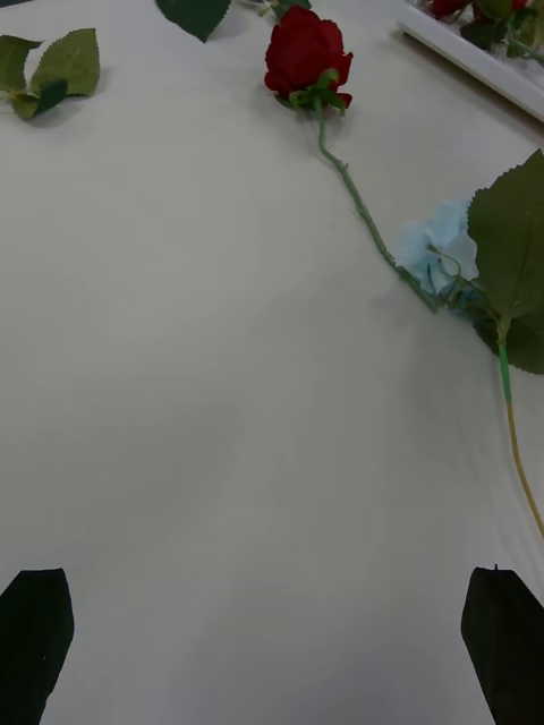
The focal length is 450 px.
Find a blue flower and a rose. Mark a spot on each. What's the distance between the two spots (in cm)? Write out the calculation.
Blue flower: pixel (448, 230), depth: about 32.2 cm
Rose: pixel (297, 53), depth: about 40.1 cm
Gap across the image: about 21.3 cm
Depth gap = 40.1 - 32.2 = 7.9 cm
Total distance = sqrt(gap across the image^2 + depth gap^2) = sqrt(21.3^2 + 7.9^2) = 22.7 cm
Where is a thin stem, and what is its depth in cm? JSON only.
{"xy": [340, 167], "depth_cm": 41.2}
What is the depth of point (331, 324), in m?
0.320
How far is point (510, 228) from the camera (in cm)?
27.8
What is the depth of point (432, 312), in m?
0.358
